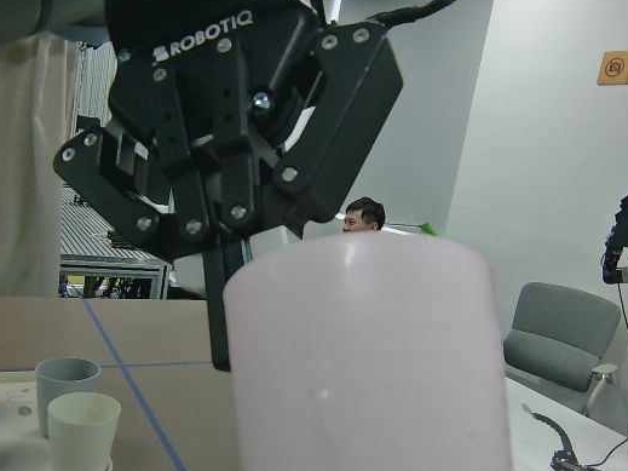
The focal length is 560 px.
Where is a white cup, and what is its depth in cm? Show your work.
Location: (82, 419)
Opposite edges: (49, 438), (114, 438)
Apparent size = 114 - 49 = 65 px
True size: about 6.7 cm
Depth = focal length * true size / apparent size = 560 * 6.7 / 65 = 57.7 cm
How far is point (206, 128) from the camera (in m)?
0.172
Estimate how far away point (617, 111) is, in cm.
255.9
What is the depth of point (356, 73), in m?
0.158
